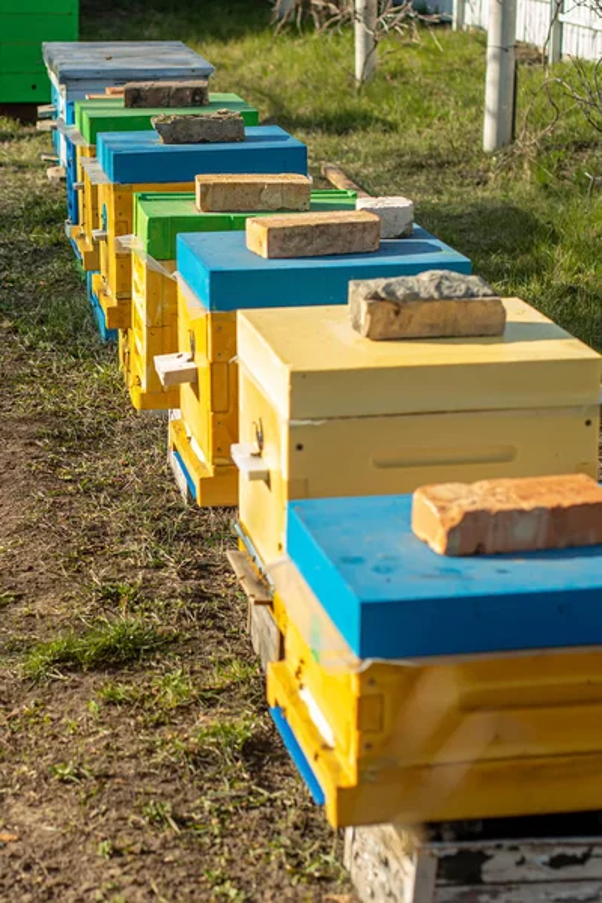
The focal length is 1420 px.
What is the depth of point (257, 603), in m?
3.543
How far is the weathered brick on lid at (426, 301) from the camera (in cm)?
324.0
